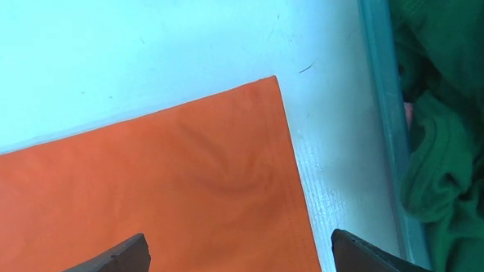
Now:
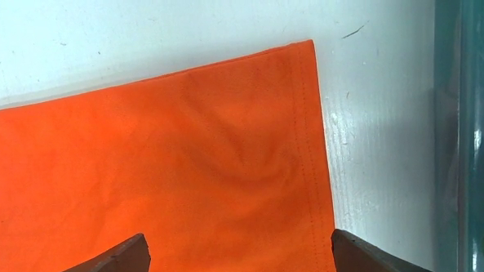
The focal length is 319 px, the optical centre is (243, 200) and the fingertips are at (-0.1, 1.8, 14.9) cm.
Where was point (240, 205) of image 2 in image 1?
[229, 210]
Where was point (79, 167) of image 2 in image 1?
[94, 189]
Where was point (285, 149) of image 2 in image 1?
[262, 161]
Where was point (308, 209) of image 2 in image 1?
[286, 209]
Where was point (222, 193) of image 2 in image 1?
[213, 202]
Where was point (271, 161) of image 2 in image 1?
[251, 171]
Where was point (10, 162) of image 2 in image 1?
[37, 189]
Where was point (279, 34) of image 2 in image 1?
[250, 73]
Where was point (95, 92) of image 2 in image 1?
[107, 127]
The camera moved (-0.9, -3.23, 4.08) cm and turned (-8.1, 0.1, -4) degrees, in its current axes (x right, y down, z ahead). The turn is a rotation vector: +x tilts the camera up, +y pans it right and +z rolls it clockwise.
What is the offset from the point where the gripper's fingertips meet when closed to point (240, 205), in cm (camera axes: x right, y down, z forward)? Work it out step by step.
Match in image 1: (229, 210)
Lens distortion: small
With the camera's turn undone = (229, 210) rotated by (8.1, -0.1, 4) degrees = (229, 164)
Parallax in y = 164 − 205 = -41 px
Pixels from centre = 164 − 200 = -36 px
Depth = (focal length × move down − pixels from centre × move ahead) ÷ parallax = (319 × (-3.23) − (-36) × 4.08) ÷ (-41) = (-1030.37 − (-146.88)) ÷ (-41) = -883.49 ÷ (-41) = 21.5 cm
Right of the camera = (x − centre x) × depth ÷ focal length = (240 − 243) × 21.5 ÷ 319 = -0.2 cm
Down from the camera = (y − centre y) × depth ÷ focal length = (205 − 200) × 21.5 ÷ 319 = 0.3 cm
From the fingertips = (right, down, depth) − fingertips = (-0.2, 0.3, 21.5) − (-0.1, 1.8, 14.9) = (-0.1, -1.5, 6.6) cm
Between the fingers? no
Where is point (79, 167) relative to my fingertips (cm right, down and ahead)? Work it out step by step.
Match in image 1: (94, 189)
Lens distortion: small
With the camera's turn undone = (94, 189) rotated by (8.1, -0.1, 4) degrees = (93, 133)
Parallax in y = 133 − 167 = -34 px
Pixels from centre = 133 − 200 = -67 px
Depth = (focal length × move down − pixels from centre × move ahead) ÷ parallax = (319 × (-3.23) − (-67) × 4.08) ÷ (-34) = (-1030.37 − (-273.36)) ÷ (-34) = -757.01 ÷ (-34) = 22.3 cm
Right of the camera = (x − centre x) × depth ÷ focal length = (79 − 243) × 22.3 ÷ 319 = -11.5 cm
Down from the camera = (y − centre y) × depth ÷ focal length = (167 − 200) × 22.3 ÷ 319 = -2.3 cm
From the fingertips = (right, down, depth) − fingertips = (-11.5, -2.3, 22.3) − (-0.1, 1.8, 14.9) = (-11.4, -4.1, 7.4) cm
Between the fingers? no
